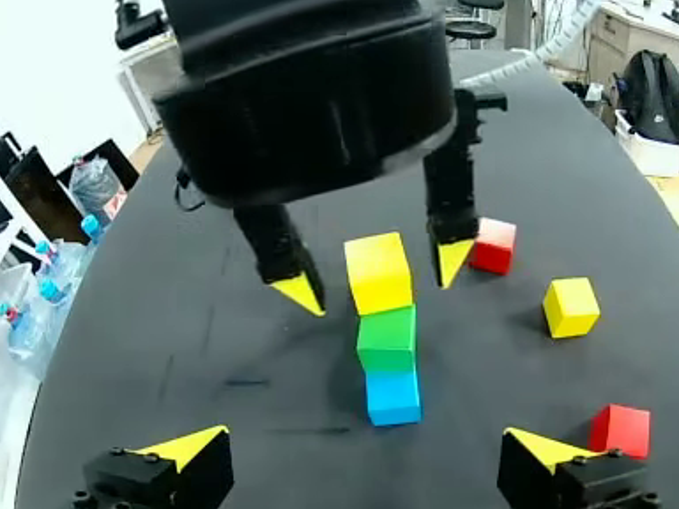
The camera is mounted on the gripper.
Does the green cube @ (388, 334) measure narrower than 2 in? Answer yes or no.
yes

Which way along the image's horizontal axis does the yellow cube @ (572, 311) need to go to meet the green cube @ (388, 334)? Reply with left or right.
left

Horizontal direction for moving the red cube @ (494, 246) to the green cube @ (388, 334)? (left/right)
left

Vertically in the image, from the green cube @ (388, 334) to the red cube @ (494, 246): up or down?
up

